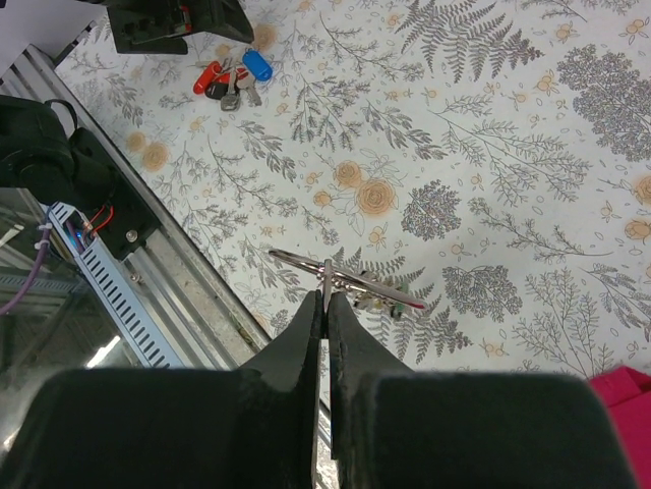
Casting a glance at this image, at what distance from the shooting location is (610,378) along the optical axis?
1.051ft

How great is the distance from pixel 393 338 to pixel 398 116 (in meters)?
0.233

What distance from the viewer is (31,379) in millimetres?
487

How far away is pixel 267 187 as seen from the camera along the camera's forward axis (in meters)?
0.453

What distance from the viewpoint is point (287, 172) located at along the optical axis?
0.450m

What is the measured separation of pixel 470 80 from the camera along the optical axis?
1.363ft

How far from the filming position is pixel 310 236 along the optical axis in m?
0.427

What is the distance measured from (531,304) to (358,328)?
1.019 ft

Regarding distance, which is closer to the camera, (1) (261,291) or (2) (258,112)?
(1) (261,291)

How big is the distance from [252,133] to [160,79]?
17.1 centimetres

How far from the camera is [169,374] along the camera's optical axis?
3.5 centimetres

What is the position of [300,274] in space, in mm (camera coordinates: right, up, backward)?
(-30, -27, -421)

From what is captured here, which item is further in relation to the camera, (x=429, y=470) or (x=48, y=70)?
(x=48, y=70)

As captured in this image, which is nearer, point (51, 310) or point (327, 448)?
point (327, 448)

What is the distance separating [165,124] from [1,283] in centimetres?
31.2

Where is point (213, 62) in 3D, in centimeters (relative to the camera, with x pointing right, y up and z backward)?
(-14.6, 23.5, -49.9)

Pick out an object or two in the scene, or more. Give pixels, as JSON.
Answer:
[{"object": "keyring", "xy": [351, 276]}]

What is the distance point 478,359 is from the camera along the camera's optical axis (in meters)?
0.361
